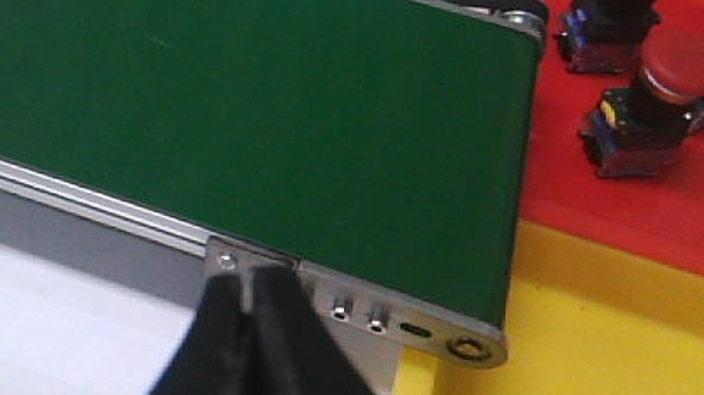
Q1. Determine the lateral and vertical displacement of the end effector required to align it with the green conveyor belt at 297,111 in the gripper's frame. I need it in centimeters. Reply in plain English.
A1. In the tool frame, pointing the fingers straight at the green conveyor belt at 297,111 calls for a shift of 1.7 cm right and 5.7 cm down.

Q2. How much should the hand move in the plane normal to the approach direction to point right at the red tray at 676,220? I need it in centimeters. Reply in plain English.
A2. Aligning the claw with the red tray at 676,220 in the end effector's frame takes 20.6 cm right and 13.1 cm down.

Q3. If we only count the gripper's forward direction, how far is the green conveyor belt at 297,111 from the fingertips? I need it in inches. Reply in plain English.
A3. Projected onto the approach axis, the distance from the fingertips to the green conveyor belt at 297,111 comes to 9.2 in.

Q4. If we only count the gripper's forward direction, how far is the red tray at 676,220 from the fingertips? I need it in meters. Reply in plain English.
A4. For the fingertips to be even with the red tray at 676,220, the arm must advance 0.282 m.

